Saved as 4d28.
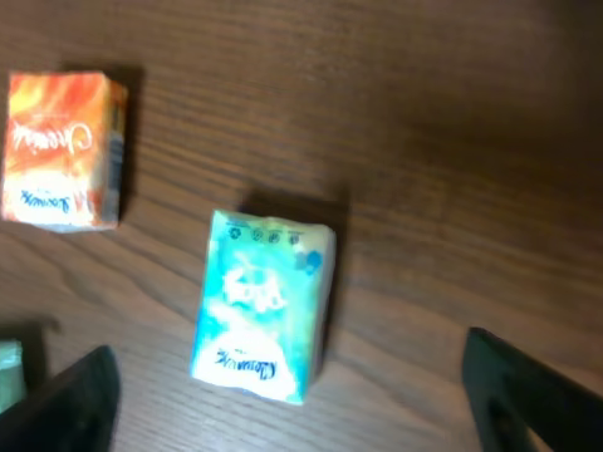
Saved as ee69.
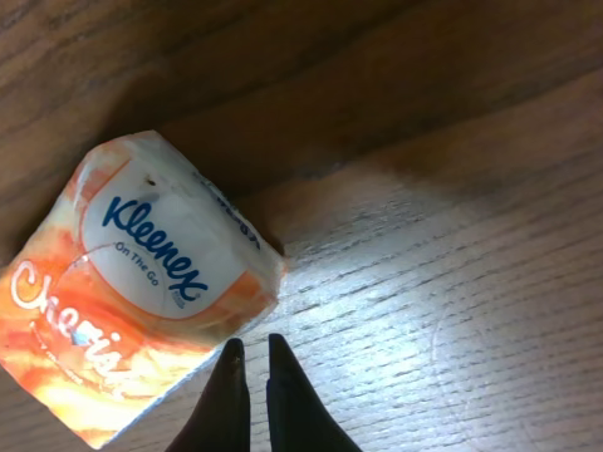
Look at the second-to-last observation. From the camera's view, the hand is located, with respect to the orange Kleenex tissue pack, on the right.
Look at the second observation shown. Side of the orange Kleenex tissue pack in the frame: left.
